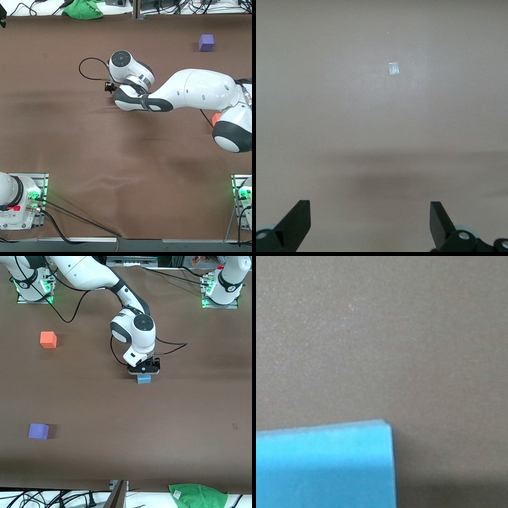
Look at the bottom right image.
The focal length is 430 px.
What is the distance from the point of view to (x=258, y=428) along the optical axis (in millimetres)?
173

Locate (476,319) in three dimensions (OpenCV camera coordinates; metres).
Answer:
(0.037, -0.025, 0.177)

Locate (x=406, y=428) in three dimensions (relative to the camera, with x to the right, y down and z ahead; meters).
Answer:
(0.010, 0.019, 0.173)

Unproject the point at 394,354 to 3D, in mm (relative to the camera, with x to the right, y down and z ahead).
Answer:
(5, -11, 175)

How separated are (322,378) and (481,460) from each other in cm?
7.1

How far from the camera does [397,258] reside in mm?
178

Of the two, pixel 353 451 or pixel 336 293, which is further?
pixel 336 293

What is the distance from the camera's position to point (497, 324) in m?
0.177

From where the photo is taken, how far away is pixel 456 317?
177mm

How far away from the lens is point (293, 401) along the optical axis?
173 mm

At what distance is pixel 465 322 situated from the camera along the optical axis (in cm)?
17.7

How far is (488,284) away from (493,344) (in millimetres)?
24

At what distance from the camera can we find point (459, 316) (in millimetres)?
177

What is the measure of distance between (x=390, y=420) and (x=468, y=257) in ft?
0.237

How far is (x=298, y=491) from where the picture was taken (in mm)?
111

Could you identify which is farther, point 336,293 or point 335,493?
point 336,293

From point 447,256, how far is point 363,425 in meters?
0.077

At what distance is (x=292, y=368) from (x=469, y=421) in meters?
0.074

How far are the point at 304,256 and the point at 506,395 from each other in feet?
0.324

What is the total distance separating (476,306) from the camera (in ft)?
0.582

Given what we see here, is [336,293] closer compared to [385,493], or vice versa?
[385,493]
